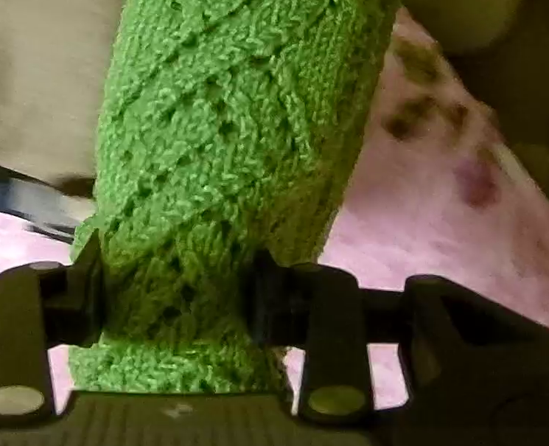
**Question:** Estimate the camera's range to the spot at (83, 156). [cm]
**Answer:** Looks like 38 cm.

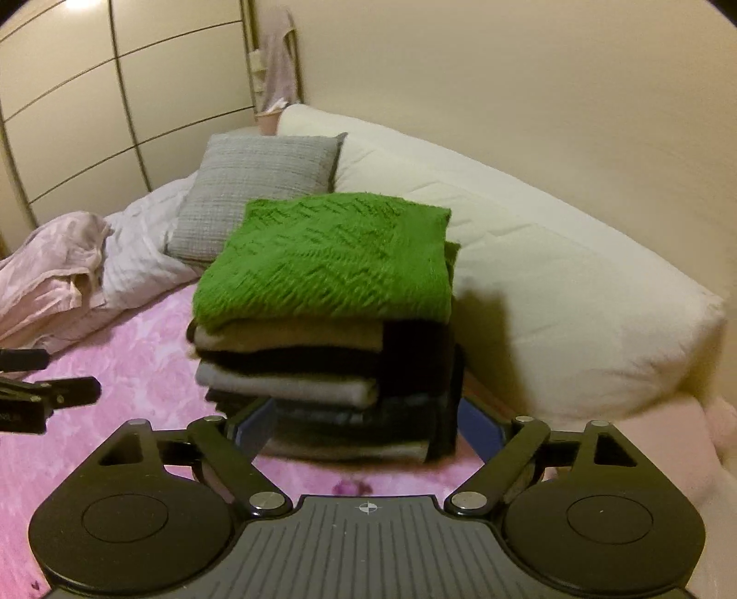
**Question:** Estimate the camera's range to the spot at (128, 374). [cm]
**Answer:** Looks like 68 cm.

